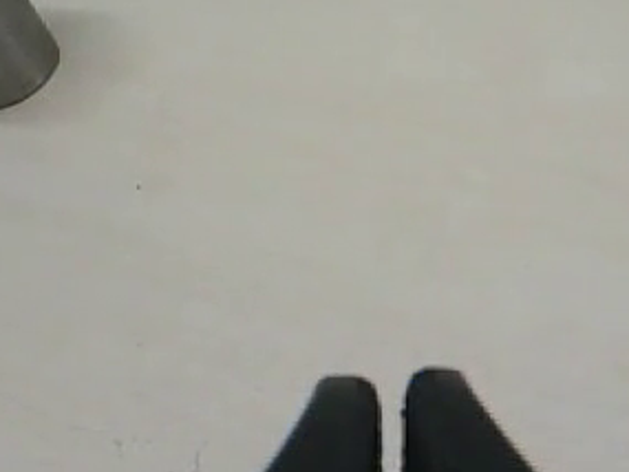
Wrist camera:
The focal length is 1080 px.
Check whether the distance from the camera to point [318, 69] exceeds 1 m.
No
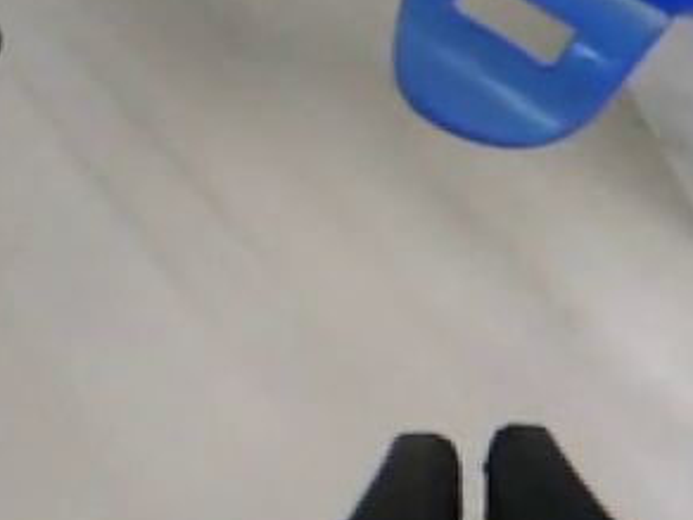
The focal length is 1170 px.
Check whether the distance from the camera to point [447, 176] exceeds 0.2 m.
Yes
